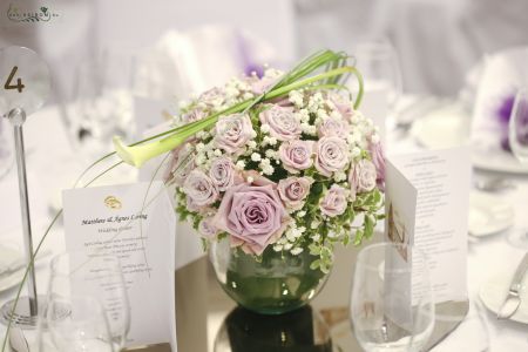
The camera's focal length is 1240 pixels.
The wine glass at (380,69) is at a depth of 2.19 meters.
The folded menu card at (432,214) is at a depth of 1.61 meters.
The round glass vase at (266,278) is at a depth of 1.55 meters.
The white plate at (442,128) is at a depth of 2.18 meters.
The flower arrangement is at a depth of 1.50 meters.
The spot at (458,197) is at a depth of 1.62 meters.
